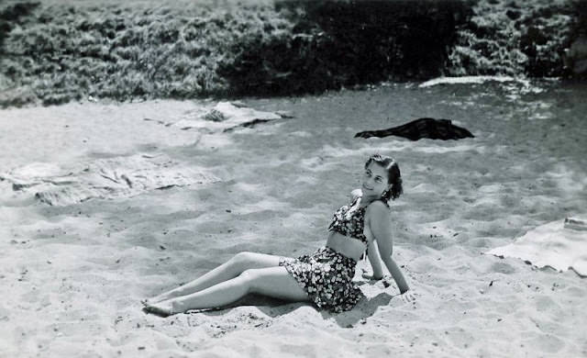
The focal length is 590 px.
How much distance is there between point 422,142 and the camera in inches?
274

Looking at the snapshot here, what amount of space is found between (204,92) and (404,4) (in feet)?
14.4

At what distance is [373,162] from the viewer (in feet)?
11.0

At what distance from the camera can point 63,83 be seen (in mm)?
9914

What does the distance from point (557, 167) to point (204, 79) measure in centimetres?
604

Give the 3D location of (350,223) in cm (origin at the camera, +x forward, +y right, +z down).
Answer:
(344, 34, 26)

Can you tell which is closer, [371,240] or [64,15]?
[371,240]

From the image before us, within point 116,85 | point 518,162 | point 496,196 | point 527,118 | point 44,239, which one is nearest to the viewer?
point 44,239

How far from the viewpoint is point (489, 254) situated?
4.10 metres

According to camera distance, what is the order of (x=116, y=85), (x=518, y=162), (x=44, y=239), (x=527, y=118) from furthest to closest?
1. (x=116, y=85)
2. (x=527, y=118)
3. (x=518, y=162)
4. (x=44, y=239)

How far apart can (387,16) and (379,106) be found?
3060 mm

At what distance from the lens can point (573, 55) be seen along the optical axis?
9.98m

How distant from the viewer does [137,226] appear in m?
4.67

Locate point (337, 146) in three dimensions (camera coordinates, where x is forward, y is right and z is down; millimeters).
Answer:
(6898, 524, -383)

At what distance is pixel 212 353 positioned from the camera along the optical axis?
2.78 m

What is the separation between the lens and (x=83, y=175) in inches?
224

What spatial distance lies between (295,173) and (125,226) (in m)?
1.92

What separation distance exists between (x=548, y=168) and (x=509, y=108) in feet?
8.92

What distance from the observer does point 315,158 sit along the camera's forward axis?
644cm

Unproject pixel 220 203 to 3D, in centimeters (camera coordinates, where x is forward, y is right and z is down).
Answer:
(518, -64, 21)

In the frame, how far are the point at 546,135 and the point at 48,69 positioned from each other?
8166mm

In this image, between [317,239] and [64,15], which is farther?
[64,15]
